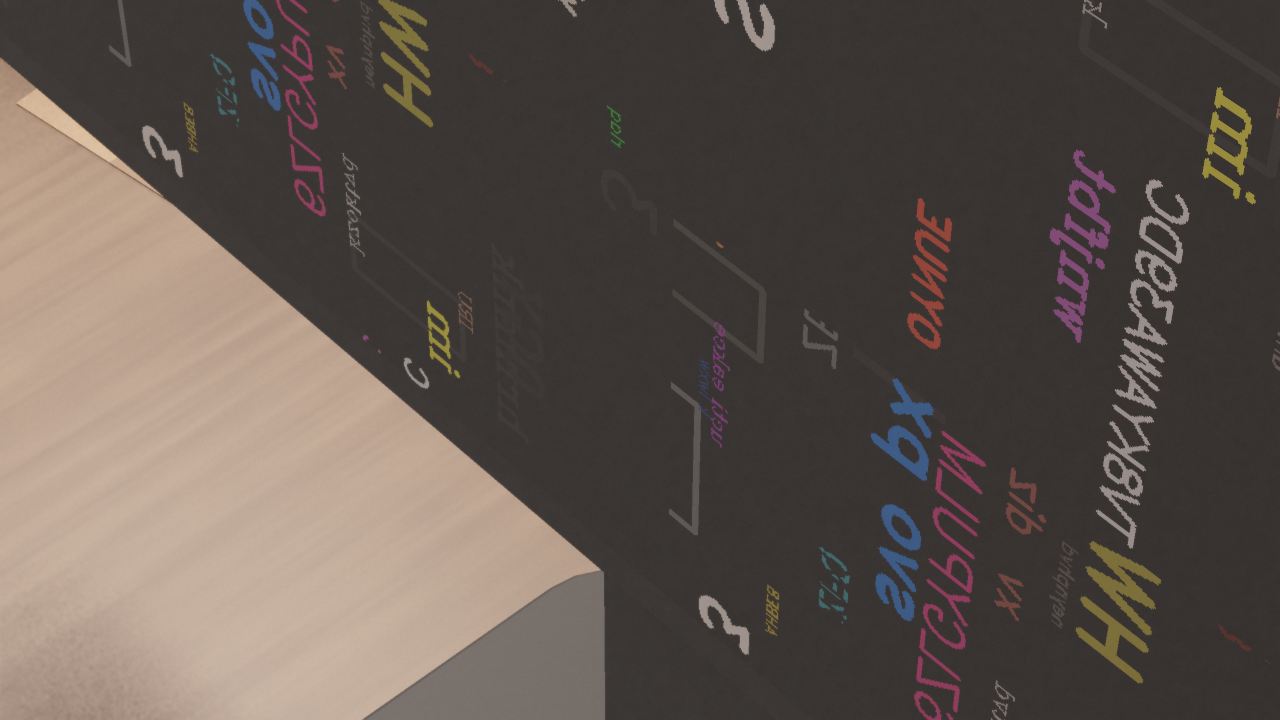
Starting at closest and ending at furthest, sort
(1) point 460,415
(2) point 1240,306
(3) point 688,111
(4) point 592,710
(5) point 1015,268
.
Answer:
(2) point 1240,306, (5) point 1015,268, (3) point 688,111, (1) point 460,415, (4) point 592,710

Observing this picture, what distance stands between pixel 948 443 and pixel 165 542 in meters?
0.38

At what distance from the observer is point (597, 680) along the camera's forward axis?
0.89 metres

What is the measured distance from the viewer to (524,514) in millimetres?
943

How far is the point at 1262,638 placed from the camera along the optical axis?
21.99 inches

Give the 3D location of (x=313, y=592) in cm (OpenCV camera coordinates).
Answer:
(-8.9, 6.3, 92.4)

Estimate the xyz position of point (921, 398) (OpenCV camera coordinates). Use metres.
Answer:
(0.050, 0.007, 0.601)

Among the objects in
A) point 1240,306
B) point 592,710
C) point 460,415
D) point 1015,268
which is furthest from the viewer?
point 592,710

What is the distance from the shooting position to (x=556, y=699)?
887 mm

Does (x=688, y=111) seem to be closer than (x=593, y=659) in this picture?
Yes

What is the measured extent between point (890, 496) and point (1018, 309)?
0.07m

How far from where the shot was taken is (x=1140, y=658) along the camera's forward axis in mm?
590

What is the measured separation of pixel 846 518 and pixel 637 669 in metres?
0.14

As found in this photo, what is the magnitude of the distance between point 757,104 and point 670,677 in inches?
7.98

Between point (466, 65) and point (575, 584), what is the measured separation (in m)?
0.28

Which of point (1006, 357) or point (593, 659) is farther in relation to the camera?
point (593, 659)

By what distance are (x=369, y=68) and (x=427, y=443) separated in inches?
10.90

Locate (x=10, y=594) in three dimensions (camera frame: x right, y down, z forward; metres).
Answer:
(-0.171, 0.064, 0.923)

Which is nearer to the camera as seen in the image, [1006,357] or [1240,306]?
[1240,306]

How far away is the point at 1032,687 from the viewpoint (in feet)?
2.04

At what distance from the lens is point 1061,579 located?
596mm

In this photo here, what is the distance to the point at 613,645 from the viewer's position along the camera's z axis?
30.42 inches

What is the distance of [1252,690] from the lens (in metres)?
0.57
